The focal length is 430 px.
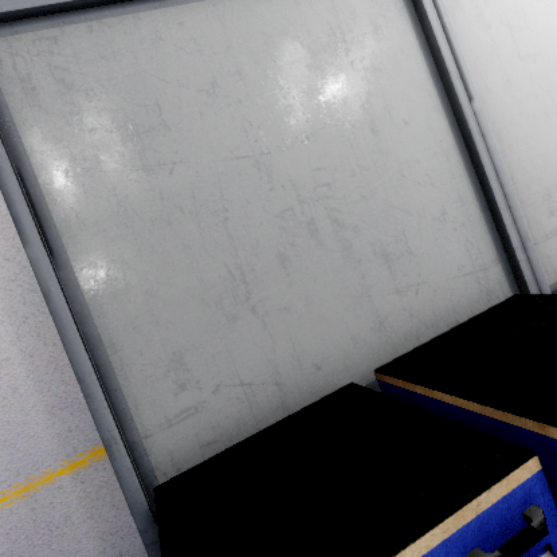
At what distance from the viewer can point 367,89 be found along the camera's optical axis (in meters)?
1.90

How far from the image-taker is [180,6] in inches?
64.5

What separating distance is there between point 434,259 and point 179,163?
120 centimetres

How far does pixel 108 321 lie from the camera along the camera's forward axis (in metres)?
1.51

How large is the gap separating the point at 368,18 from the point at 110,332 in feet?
5.77

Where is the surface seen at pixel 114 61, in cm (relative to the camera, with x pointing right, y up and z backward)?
(-62, 82, -155)

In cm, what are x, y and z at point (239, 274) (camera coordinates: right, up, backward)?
(-16, 2, -168)

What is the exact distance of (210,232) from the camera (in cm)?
165

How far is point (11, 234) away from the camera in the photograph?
3113mm

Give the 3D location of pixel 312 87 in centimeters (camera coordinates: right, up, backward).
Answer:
(14, 83, -181)

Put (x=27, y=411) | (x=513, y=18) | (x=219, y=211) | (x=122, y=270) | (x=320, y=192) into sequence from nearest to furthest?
(x=122, y=270)
(x=219, y=211)
(x=320, y=192)
(x=513, y=18)
(x=27, y=411)

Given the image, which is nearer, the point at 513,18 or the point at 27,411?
the point at 513,18

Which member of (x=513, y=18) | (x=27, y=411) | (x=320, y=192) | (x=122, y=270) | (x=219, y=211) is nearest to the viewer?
(x=122, y=270)

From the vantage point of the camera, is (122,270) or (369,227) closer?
(122,270)

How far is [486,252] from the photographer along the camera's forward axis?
6.82 ft

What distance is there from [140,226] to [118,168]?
226mm

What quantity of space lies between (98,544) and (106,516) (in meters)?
0.20

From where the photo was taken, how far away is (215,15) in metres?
1.68

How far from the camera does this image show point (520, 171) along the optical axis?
7.13 ft

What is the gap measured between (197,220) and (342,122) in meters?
0.78

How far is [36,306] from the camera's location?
3157mm

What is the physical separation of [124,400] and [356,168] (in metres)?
1.32

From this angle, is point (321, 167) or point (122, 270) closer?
point (122, 270)
